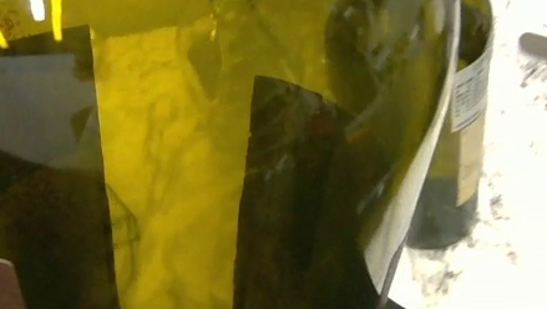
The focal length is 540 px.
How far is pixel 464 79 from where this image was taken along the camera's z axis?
1.021 feet

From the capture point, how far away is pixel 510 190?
1.491ft

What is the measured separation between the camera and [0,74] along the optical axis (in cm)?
5.9

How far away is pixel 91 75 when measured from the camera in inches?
2.36

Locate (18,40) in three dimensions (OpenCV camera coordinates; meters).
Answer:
(-0.029, -0.013, 0.059)

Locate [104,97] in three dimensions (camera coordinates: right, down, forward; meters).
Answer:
(-0.019, -0.006, 0.060)

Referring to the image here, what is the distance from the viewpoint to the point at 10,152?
0.193ft

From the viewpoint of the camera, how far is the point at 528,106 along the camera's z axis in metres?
0.51

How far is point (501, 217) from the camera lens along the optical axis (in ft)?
1.44

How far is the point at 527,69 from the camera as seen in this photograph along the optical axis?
53.6cm

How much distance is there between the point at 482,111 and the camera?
345 millimetres

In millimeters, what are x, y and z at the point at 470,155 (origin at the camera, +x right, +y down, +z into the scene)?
(123, 2, 363)
